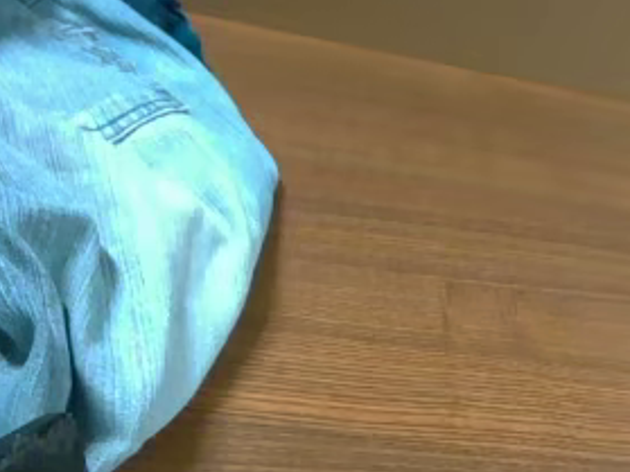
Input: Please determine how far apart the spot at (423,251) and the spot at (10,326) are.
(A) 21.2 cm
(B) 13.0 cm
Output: (A)
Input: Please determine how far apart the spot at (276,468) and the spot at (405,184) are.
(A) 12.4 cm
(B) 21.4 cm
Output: (B)
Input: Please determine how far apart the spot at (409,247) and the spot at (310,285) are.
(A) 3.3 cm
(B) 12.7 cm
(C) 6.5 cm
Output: (C)
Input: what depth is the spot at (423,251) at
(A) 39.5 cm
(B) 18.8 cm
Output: (A)
